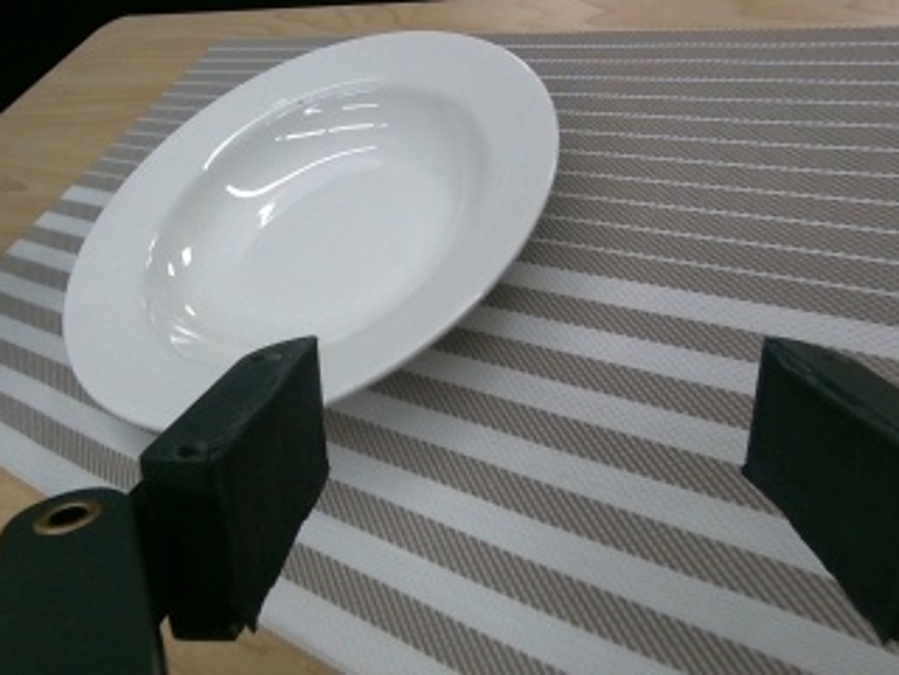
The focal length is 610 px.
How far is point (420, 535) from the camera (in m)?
0.19
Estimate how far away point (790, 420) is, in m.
0.09
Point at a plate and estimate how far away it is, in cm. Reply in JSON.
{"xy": [324, 215], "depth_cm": 27.5}
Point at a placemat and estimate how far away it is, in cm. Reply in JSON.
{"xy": [543, 535], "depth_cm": 17.8}
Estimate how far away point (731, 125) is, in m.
0.25
